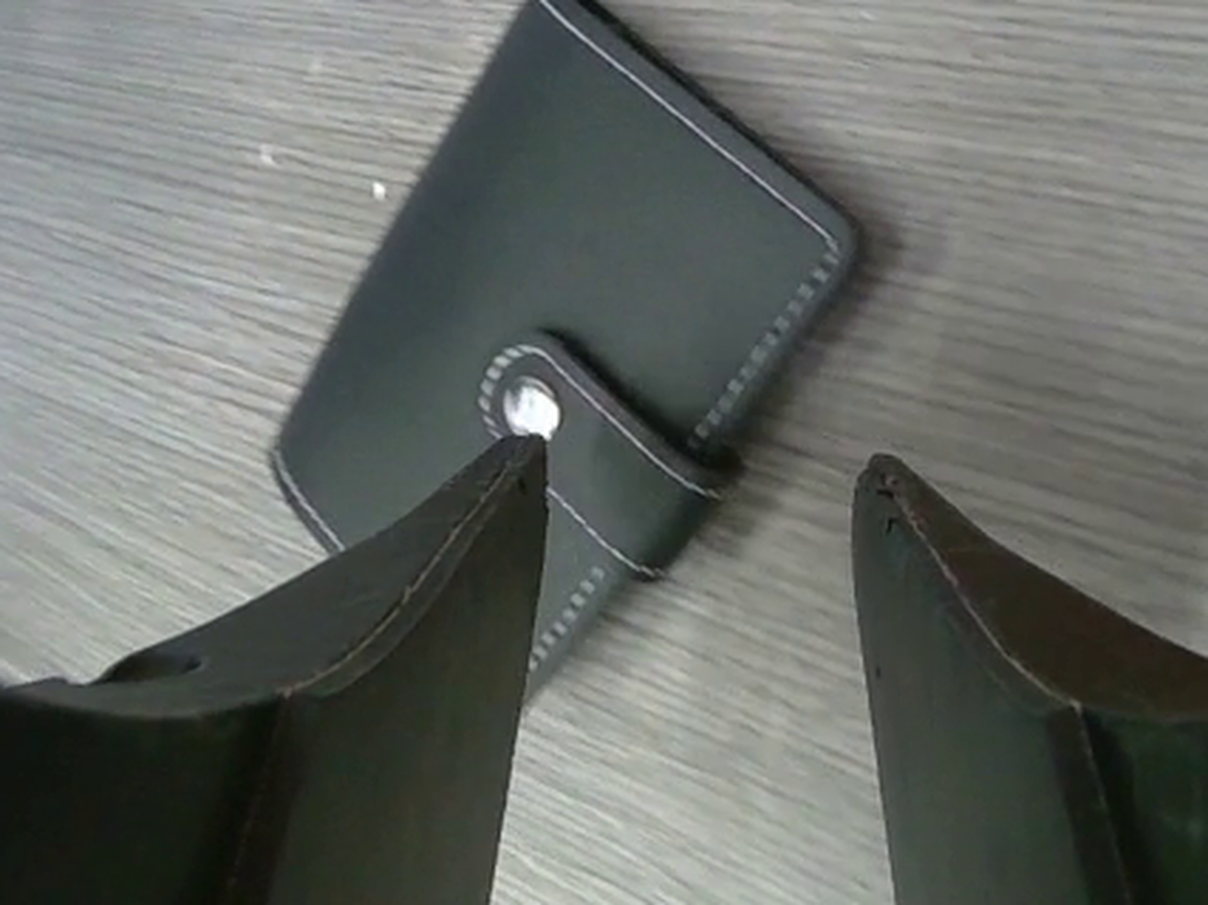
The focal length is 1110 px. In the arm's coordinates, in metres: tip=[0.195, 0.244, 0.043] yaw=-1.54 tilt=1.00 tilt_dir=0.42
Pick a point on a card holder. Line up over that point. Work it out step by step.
Card holder: pixel (601, 272)
Where the gripper would land: (790, 462)
Error right in the image: about -0.026 m
Error up in the image: about 0.030 m
Image right, in the arm's axes = (cos(yaw), sin(yaw)) = (cos(-1.54), sin(-1.54)) = (0.031, -1.000)
Image up, in the arm's axes = (-sin(yaw), cos(yaw)) = (1.000, 0.031)
Move = error right * image right + error up * image up = -0.026 * (0.031, -1.000) + 0.030 * (1.000, 0.031) = (0.029, 0.027) m
New position = tip + move = (0.195, 0.244) + (0.029, 0.027) = (0.224, 0.271) m
Distance to move = sqrt(0.029^2 + 0.027^2) = 0.040 m
Lined up already (within 0.02 m)? 0.040 >= 0.02, so no
